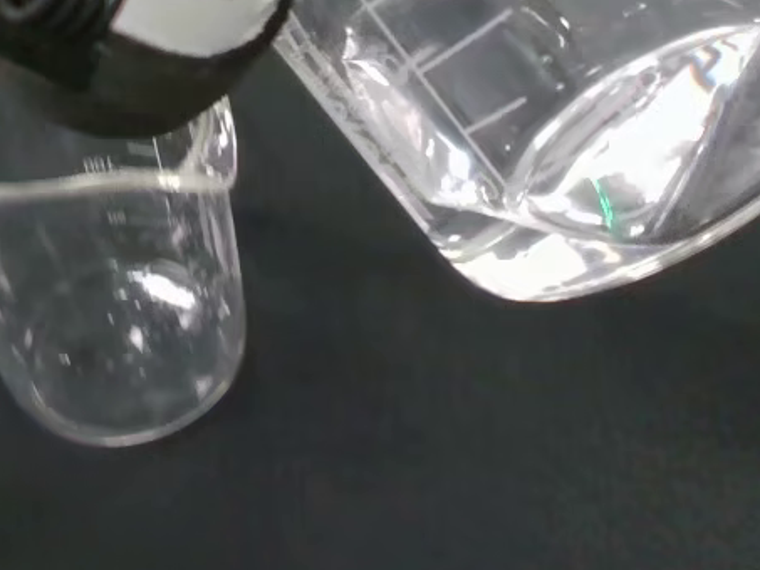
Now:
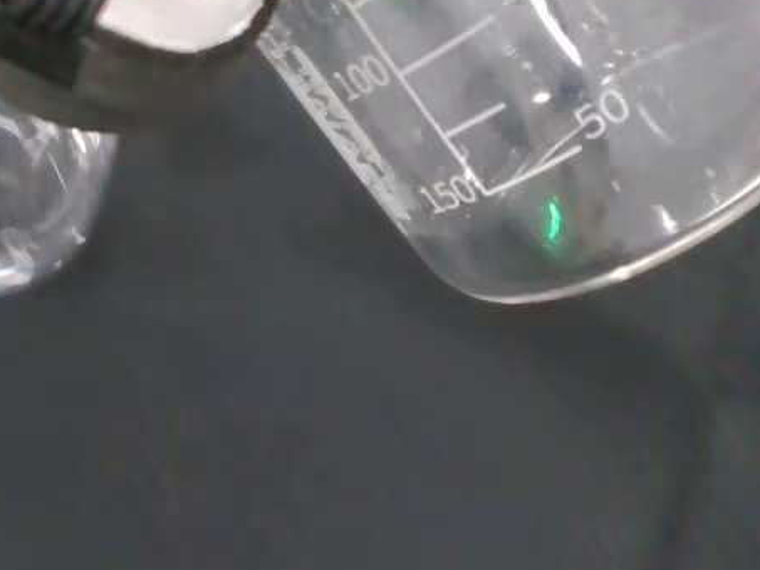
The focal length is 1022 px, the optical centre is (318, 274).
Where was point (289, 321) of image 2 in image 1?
[445, 411]
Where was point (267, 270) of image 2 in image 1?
[413, 369]
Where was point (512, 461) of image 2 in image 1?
[725, 512]
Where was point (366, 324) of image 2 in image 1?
[526, 400]
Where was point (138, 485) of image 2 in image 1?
out of view
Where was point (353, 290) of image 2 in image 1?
[505, 371]
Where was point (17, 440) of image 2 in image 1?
[197, 569]
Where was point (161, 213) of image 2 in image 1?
[302, 338]
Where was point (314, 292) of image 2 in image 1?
[465, 380]
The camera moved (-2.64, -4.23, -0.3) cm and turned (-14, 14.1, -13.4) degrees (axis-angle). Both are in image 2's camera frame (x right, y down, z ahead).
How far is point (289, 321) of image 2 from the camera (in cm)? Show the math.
In image 1: (445, 411)
Lens distortion: small
Corrected for the turn = (445, 411) rotated by (14, -14.1, 13.4) degrees = (187, 157)
Disparity in y = 157 − 321 = -164 px
Pixels from centre = 157 − 274 = -117 px
Depth = (focal length × move down − pixels from centre × move ahead) ÷ disparity = (1022 × (-4.23) − (-117) × (-0.3)) ÷ (-164) = (-4323.06 − 35.1) ÷ (-164) = -4358.16 ÷ (-164) = 26.6 cm
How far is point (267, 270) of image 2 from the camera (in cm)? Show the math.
In image 1: (413, 369)
Lens distortion: small
Corrected for the turn = (413, 369) rotated by (14, -14.1, 13.4) degrees = (165, 108)
Disparity in y = 108 − 270 = -162 px
Pixels from centre = 108 − 274 = -166 px
Depth = (focal length × move down − pixels from centre × move ahead) ÷ disparity = (1022 × (-4.23) − (-166) × (-0.3)) ÷ (-162) = (-4323.06 − 49.8) ÷ (-162) = -4372.86 ÷ (-162) = 27.0 cm
